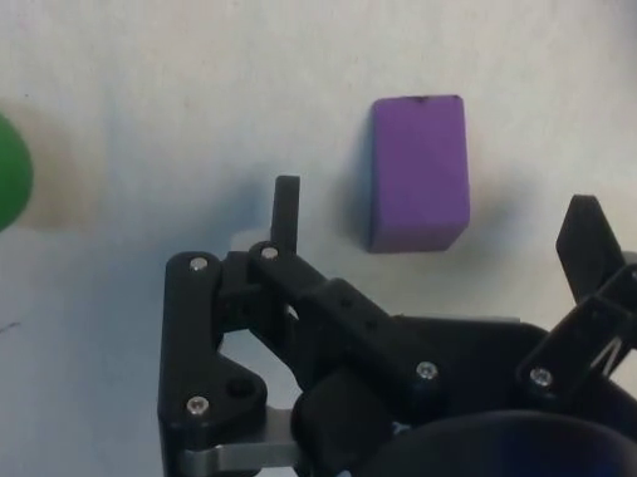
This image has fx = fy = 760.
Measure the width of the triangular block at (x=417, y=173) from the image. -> 29 mm
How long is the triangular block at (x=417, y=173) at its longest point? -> 52 mm
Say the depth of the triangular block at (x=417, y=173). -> 236 mm
